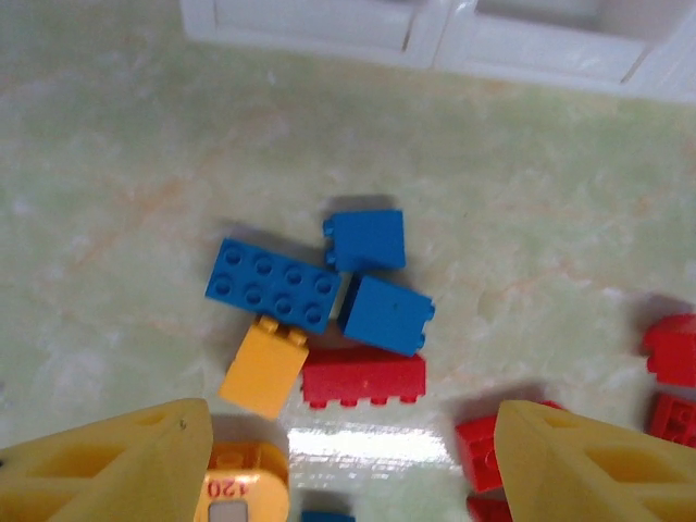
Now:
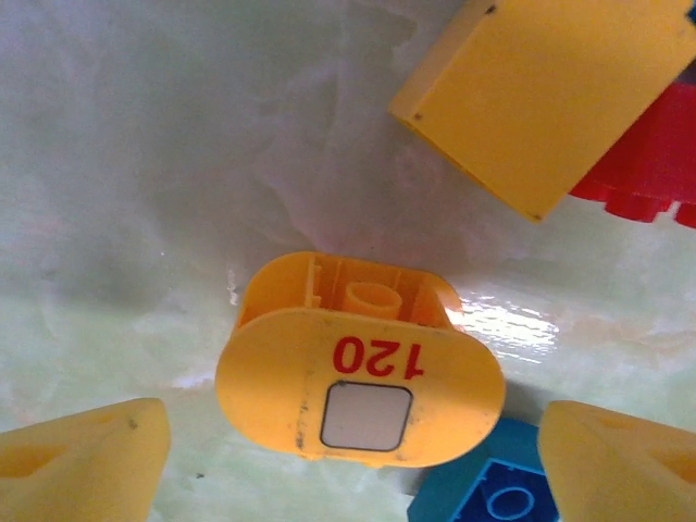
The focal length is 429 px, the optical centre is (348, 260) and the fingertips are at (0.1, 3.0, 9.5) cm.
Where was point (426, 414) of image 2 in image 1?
[255, 512]
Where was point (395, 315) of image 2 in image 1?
[240, 466]
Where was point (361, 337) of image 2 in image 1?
[217, 480]
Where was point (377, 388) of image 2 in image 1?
[230, 503]
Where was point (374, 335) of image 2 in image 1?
[223, 478]
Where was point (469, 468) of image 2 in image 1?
out of view
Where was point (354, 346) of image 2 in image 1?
[215, 484]
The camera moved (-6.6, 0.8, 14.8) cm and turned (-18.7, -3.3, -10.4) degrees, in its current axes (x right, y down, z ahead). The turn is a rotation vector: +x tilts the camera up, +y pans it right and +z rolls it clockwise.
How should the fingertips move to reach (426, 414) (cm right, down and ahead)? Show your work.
In image 1: (255, 512)
Lens distortion: small
Without the rotation = (255, 512) rotated by (18.7, 3.3, 10.4) degrees = (263, 333)
Shift in x = 263 - 426 = -163 px
Pixels from centre = 263 - 348 = -85 px
Depth = (focal length · move right - pixels from centre · move ahead) / shift = (429 · (-6.6) - (-85) · 14.8) / (-163) = (-2831.4 - (-1258)) / (-163) = -1573.4 / (-163) = 9.7 cm
Right of the camera = (x - centre x) · depth / focal length = (426 - 348) · 9.7 / 429 = 1.8 cm
Down from the camera = (y - centre y) · depth / focal length = (414 - 260) · 9.7 / 429 = 3.5 cm
Offset = (right, down, depth) - fingertips = (1.8, 3.5, 9.7) - (0.1, 3.0, 9.5) = (1.7, 0.5, 0.2) cm
Between the fingers? yes
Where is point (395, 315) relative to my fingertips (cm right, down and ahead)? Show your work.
In image 1: (240, 466)
Lens distortion: small
Without the rotation = (240, 466) rotated by (18.7, 3.3, 10.4) degrees = (254, 294)
Shift in x = 254 - 395 = -141 px
Pixels from centre = 254 - 348 = -94 px
Depth = (focal length · move right - pixels from centre · move ahead) / shift = (429 · (-6.6) - (-94) · 14.8) / (-141) = (-2831.4 - (-1391.2)) / (-141) = -1440.2 / (-141) = 10.2 cm
Right of the camera = (x - centre x) · depth / focal length = (395 - 348) · 10.2 / 429 = 1.1 cm
Down from the camera = (y - centre y) · depth / focal length = (315 - 260) · 10.2 / 429 = 1.3 cm
Offset = (right, down, depth) - fingertips = (1.1, 1.3, 10.2) - (0.1, 3.0, 9.5) = (1.0, -1.7, 0.7) cm
Between the fingers? maybe
